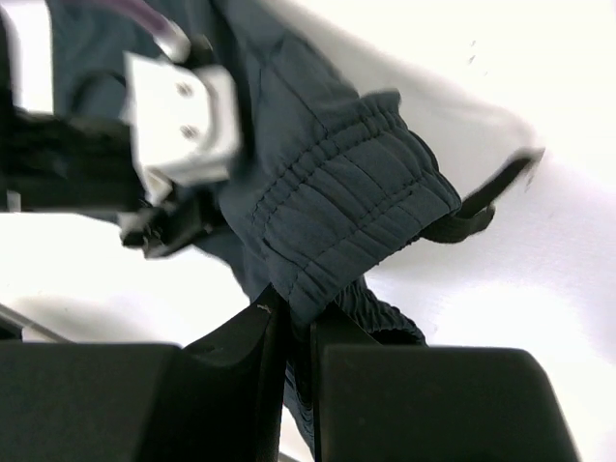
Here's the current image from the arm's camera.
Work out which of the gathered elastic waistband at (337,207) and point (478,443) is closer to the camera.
Point (478,443).

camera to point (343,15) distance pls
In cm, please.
28.6 centimeters.

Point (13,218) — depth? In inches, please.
20.3 inches.

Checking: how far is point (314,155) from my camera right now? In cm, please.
11.5 centimeters.

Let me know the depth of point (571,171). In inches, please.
9.9 inches.

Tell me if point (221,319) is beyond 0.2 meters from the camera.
Yes.

